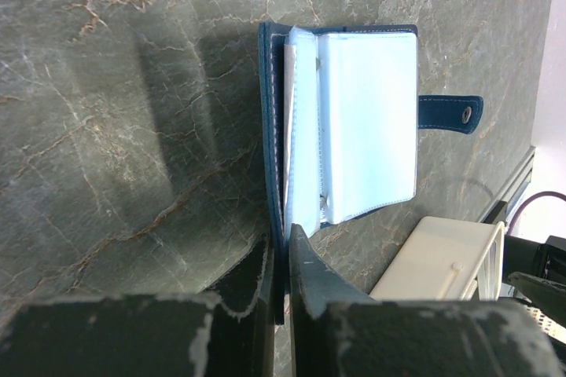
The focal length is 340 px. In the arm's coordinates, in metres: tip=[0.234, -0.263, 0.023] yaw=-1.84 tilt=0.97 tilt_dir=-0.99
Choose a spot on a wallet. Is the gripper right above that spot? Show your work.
Wallet: pixel (347, 111)
Going straight down, the gripper lands at: (258, 223)
Gap right in the picture ≈ 0.036 m
Gap up in the picture ≈ 0.051 m
Picture right, in the arm's axes = (cos(yaw), sin(yaw)) = (cos(-1.84), sin(-1.84)) = (-0.266, -0.964)
Picture up, in the arm's axes = (-sin(yaw), cos(yaw)) = (0.964, -0.266)
Move = gap right × picture right + gap up × picture up = 0.036 × (-0.266, -0.964) + 0.051 × (0.964, -0.266) = (0.040, -0.048) m
Goal = tip + move = (0.234, -0.263) + (0.040, -0.048) = (0.274, -0.311) m
Distance to move = √(0.040² + (-0.048)²) = 0.062 m
Lined up (within 0.02 m)? 0.062 ≥ 0.02, so no
